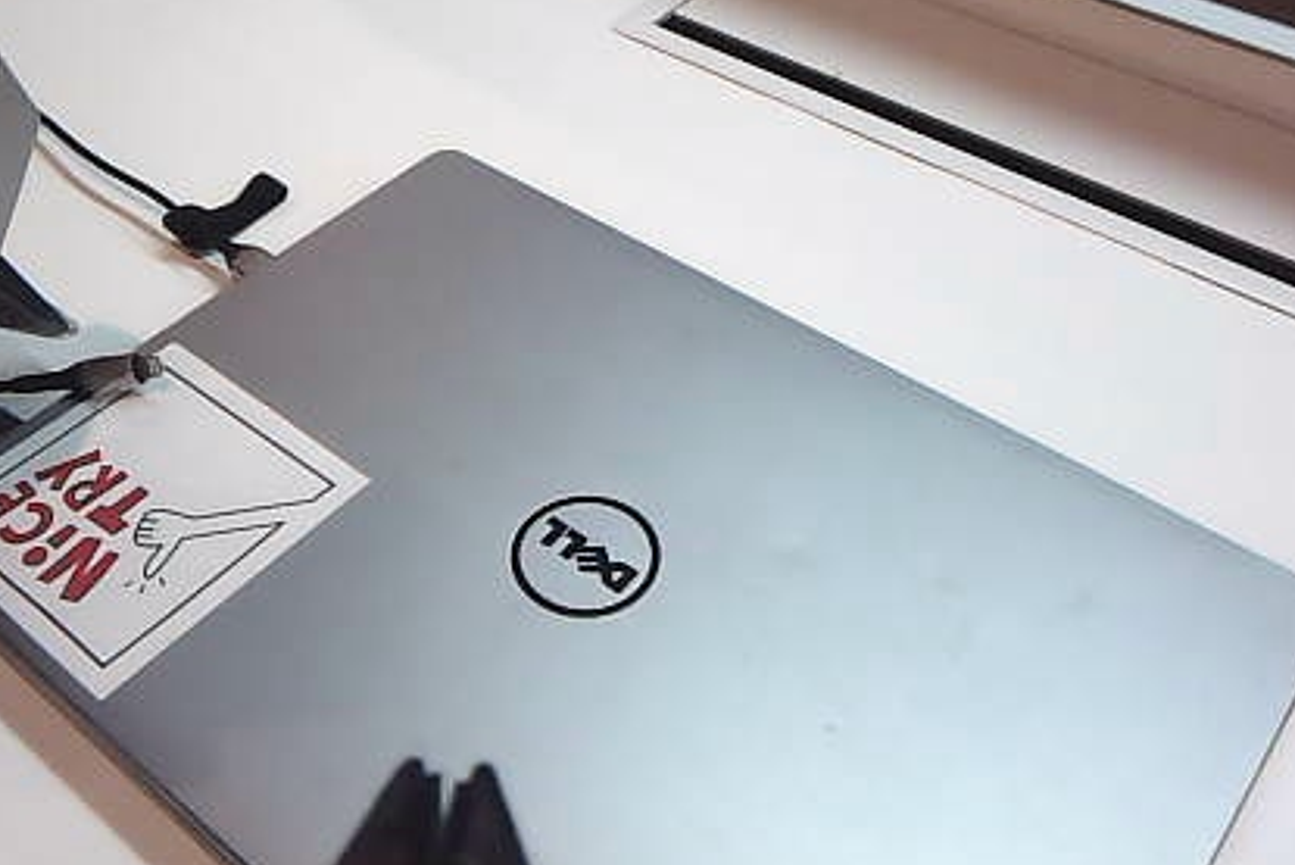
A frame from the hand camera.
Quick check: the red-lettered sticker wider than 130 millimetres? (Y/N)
N
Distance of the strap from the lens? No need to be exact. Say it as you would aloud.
five hundred ten millimetres
